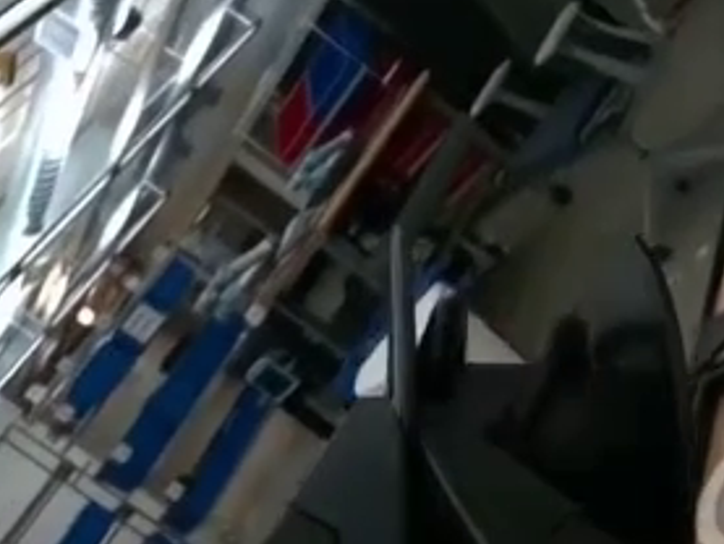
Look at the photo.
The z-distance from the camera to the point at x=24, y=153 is 17.4 ft.
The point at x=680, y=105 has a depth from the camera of 12.1 ft.
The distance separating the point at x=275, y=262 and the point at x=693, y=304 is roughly 6.4 ft.
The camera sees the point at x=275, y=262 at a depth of 12.9 ft.
